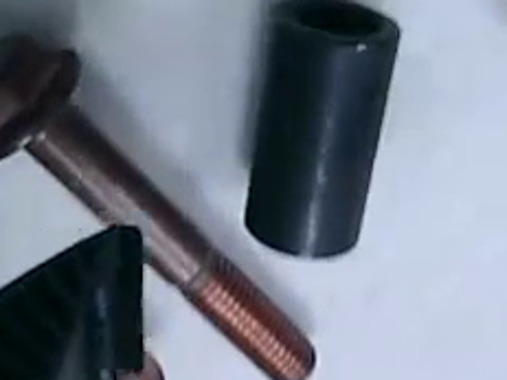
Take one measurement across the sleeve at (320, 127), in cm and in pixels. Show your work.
True size ≈ 1.6 cm
Edges: (258, 115), (379, 139)
Size in the image = √((379 - 258)² + (139 - 115)²) = 123 px
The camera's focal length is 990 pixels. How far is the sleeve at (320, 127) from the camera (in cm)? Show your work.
Distance = focal length · true size / size in the image = 990 · 1.6 / 123 = 12.9 cm
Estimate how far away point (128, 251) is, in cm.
12.4
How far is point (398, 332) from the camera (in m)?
0.163
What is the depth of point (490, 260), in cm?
15.7
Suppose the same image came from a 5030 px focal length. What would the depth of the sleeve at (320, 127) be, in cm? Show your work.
Distance = focal length · true size / size in the image = 5030 · 1.6 / 123 = 65.4 cm
